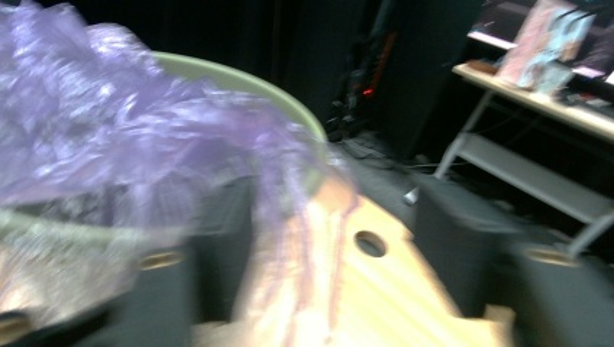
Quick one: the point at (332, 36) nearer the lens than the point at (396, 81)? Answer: yes
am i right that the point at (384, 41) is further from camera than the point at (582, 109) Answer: yes
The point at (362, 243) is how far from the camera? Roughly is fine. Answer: Its depth is about 0.4 m.
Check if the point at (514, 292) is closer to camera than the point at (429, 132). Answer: yes
